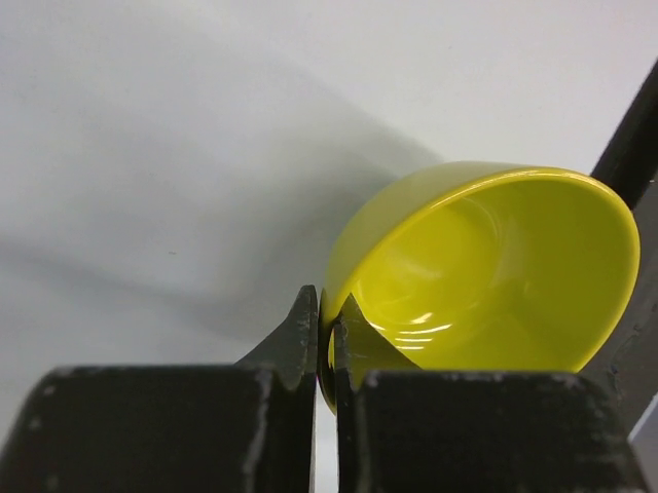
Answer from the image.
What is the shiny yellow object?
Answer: It is a bowl.
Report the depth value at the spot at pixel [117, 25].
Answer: 5.0 inches
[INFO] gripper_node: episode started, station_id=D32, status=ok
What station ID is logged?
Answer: Station D32
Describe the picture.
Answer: A dark two-fingered gripper holds a shiny yellow bowl by its rim above a pale surface.
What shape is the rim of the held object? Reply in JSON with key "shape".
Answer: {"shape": "round"}
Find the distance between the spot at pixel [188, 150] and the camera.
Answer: 5.7 inches
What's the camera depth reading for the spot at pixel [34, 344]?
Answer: 5.8 inches
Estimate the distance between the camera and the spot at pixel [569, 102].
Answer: 7.5 inches
